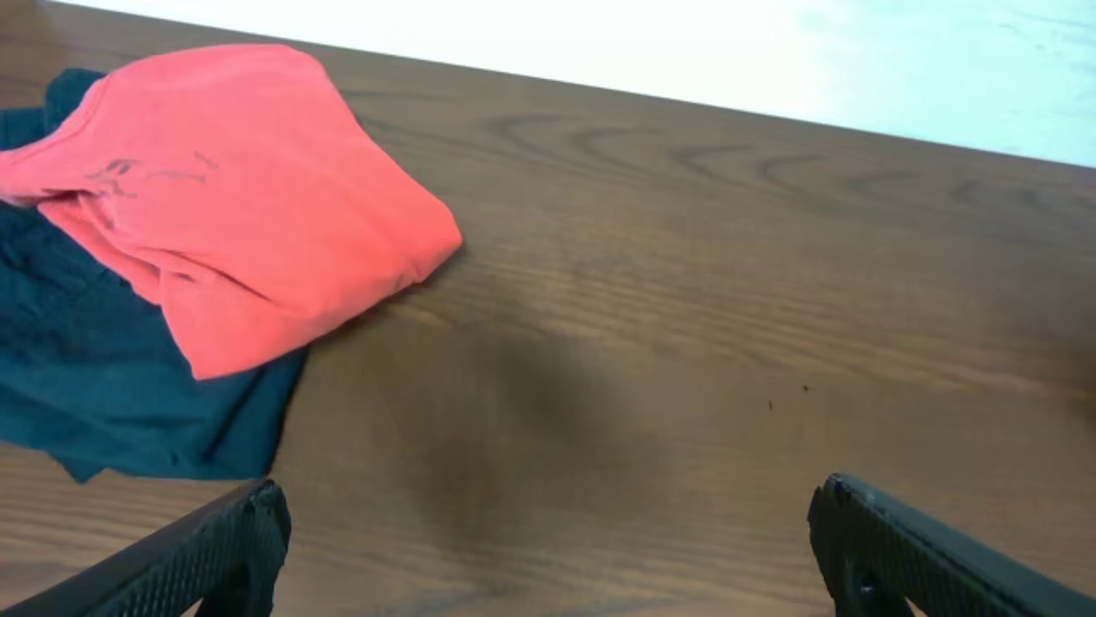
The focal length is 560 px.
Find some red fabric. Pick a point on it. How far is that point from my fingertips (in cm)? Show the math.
Where the fingertips would meet: at (546, 506), depth ≈ 9.5 cm
Red fabric: at (214, 177), depth ≈ 34.7 cm
Ahead = object depth − fingertip depth = 34.7 − 9.5 = 25.2 cm
Right of the fingertips ≈ -21.1 cm
Down from the fingertips ≈ -11.7 cm
Straight-line distance = √(ahead² + right² + down²) = √(25.2² + (-21.1)² + (-11.7)²) = 34.9 cm
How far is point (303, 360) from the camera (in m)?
0.405
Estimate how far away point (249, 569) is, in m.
0.083
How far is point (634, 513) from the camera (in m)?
0.379
